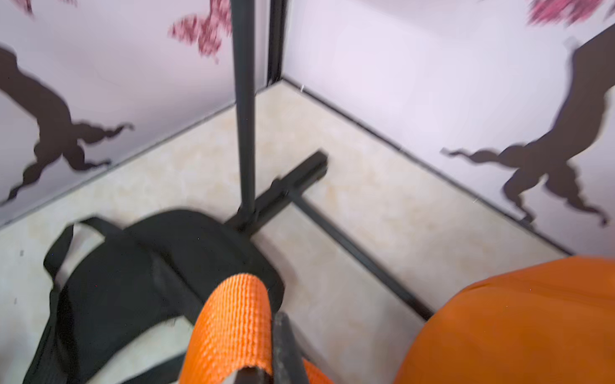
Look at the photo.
1. Say which is more distant from the camera: point (35, 26) or point (67, 372). Answer in a sentence.
Of the two, point (35, 26) and point (67, 372), the farther is point (35, 26).
2. Report the depth value at point (161, 247). Give it in cm. Answer in a sentence.
By my estimate, point (161, 247) is 36.9 cm from the camera.
3. How far is point (1, 73) away from point (391, 216) (cm)? Answer in a sentence.
The direct distance between point (1, 73) and point (391, 216) works out to 63.6 cm.
4. Find which of point (391, 216) and point (202, 74) lies farther from the camera. Answer in a sentence.
Checking point (391, 216) against point (202, 74), the farther from the camera turns out to be point (202, 74).
5. Estimate how far point (202, 74) lies from point (161, 357) in the physical scene. Give it in cm. Answer in a sentence.
A string stretched from point (161, 357) to point (202, 74) would measure 51.4 cm.
6. How far into the scene is point (161, 357), counting from the camera (cm)? Answer in a sentence.
The camera sees point (161, 357) at a depth of 33.0 cm.
7. Find the depth of point (1, 73). Give it in cm. Answer in a sentence.
The depth at point (1, 73) is 33.9 cm.
